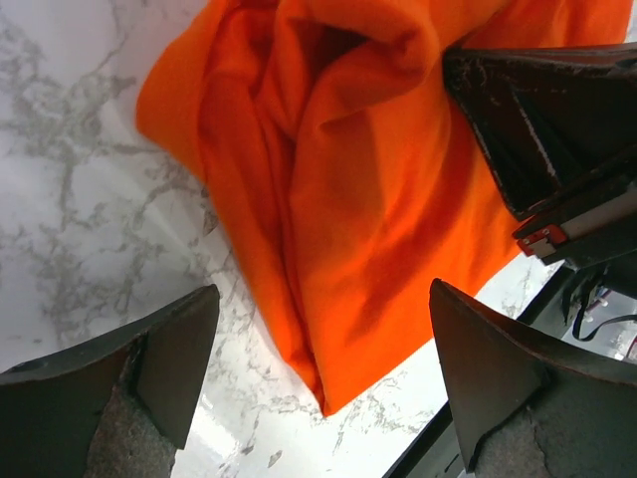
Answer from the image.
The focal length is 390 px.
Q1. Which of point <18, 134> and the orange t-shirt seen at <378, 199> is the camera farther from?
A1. The orange t-shirt seen at <378, 199>

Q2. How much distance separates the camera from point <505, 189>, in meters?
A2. 0.161 meters

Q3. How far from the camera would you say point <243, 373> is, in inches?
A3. 7.0 inches

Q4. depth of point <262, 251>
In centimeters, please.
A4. 13.8 centimeters

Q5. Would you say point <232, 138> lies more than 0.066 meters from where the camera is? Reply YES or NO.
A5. YES

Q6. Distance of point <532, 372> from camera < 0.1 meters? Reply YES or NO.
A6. YES

